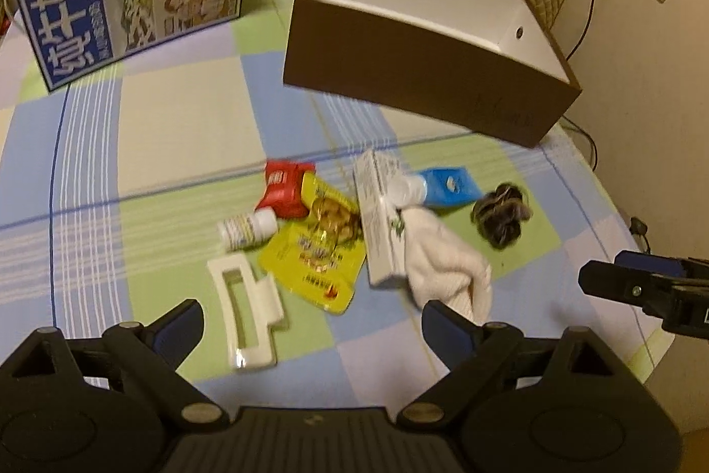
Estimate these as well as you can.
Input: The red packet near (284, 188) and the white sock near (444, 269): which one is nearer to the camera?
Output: Going with the white sock.
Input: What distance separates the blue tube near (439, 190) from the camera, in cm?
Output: It's 33.6 cm away.
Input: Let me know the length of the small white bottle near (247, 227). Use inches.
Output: About 1.9 in, I think.
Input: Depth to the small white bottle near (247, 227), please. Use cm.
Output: Looks like 30.0 cm.
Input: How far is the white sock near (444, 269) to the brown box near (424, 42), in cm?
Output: They're about 22.5 cm apart.
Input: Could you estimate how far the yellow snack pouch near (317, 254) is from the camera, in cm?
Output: Estimated at 31.3 cm.
